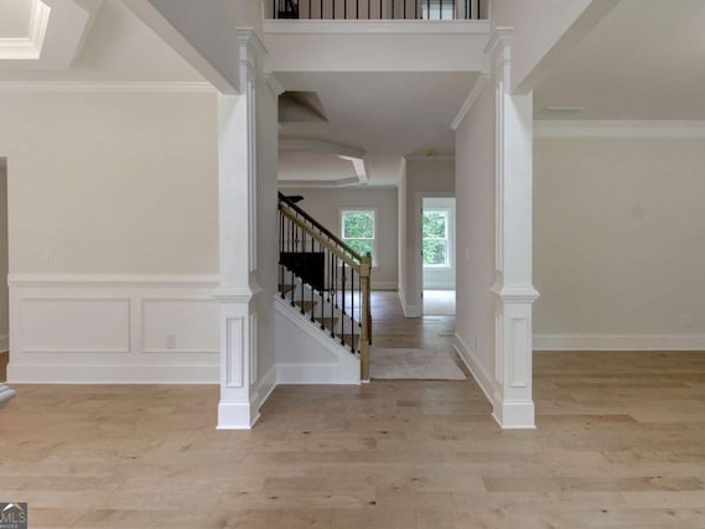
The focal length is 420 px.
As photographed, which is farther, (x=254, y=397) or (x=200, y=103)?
(x=200, y=103)

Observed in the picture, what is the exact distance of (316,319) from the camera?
4.27 m

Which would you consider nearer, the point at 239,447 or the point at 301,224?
the point at 239,447

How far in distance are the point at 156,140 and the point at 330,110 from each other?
5.72 ft

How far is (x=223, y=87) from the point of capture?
2728 millimetres

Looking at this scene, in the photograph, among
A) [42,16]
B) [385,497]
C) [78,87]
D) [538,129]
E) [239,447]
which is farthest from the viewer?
[538,129]

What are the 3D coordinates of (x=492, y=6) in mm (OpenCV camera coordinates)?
(1080, -1991, 3291)

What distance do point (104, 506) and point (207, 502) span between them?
1.60ft

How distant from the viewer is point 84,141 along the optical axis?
376 centimetres

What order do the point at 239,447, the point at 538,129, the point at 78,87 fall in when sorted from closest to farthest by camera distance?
1. the point at 239,447
2. the point at 78,87
3. the point at 538,129

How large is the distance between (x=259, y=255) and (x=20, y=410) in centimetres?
214

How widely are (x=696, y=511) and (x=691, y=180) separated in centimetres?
438

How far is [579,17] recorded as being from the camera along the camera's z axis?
1.96 m

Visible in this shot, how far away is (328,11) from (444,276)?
7.88 m

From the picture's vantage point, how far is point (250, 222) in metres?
2.95

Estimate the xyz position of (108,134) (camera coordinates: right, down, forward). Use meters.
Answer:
(-2.20, -1.17, 3.76)

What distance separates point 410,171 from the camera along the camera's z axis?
7.07m

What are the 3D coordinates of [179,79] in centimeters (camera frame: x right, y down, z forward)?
(-152, -161, 367)

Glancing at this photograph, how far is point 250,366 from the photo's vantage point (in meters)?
2.96

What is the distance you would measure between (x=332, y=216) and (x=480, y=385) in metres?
7.94

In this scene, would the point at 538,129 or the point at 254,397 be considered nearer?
the point at 254,397

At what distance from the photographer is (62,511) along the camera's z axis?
6.42 ft

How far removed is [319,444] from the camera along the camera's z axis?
2631 mm
